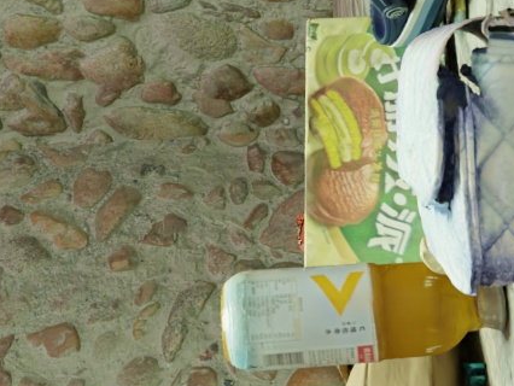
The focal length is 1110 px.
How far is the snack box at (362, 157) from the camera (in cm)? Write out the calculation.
Edges: (357, 16), (364, 263)
Physical size ≈ 19.7 cm
Apparent size = √((364 − 357)² + (263 − 16)²) = 247 px
Distance from the camera = focal length × physical size / apparent size = 1110 × 19.7 / 247 = 88.5 cm
